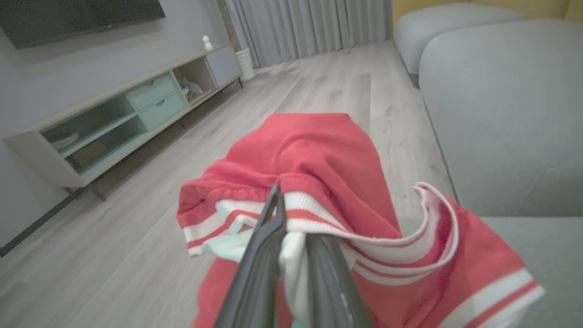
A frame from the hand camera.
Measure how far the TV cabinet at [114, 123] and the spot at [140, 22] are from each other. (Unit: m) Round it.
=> 1.0
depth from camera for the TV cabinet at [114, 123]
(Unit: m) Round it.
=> 1.4
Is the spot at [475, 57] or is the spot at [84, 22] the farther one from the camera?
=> spot at [84, 22]
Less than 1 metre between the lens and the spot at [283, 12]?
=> no
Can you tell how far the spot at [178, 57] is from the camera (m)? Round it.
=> 2.2
